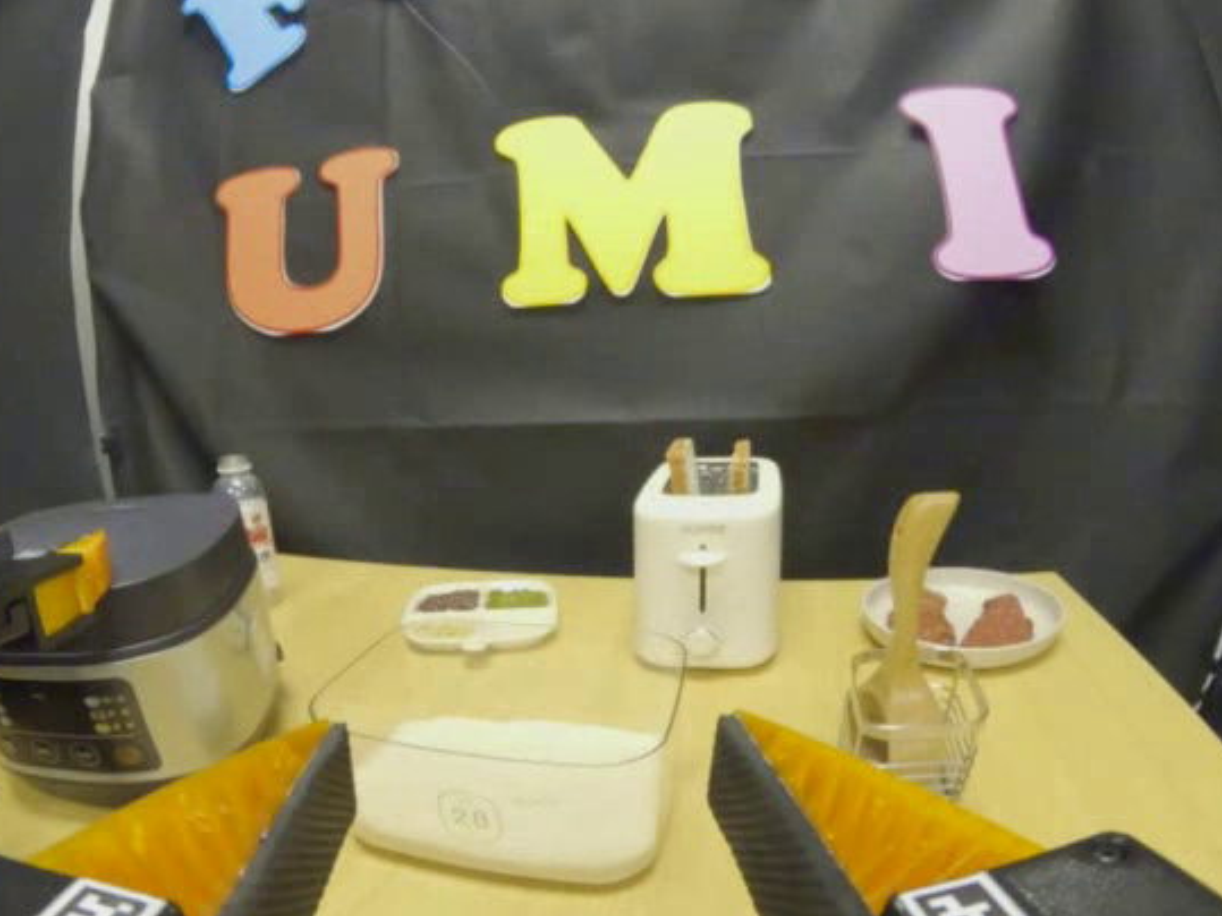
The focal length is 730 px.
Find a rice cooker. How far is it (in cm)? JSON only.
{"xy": [121, 708], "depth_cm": 37.0}
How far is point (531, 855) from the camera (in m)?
0.35
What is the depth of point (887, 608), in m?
0.67
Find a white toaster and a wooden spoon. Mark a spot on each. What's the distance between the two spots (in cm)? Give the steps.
White toaster: pixel (706, 538), depth ≈ 58.3 cm
Wooden spoon: pixel (898, 701), depth ≈ 35.1 cm
Offset in the image plane ≈ 10.0 cm
Depth offset = 58.3 − 35.1 = 23.2 cm
Straight-line distance = √(offset in the image plane² + depth offset²) = √(10.0² + 23.2²) = 25.3 cm
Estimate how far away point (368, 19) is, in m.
0.96
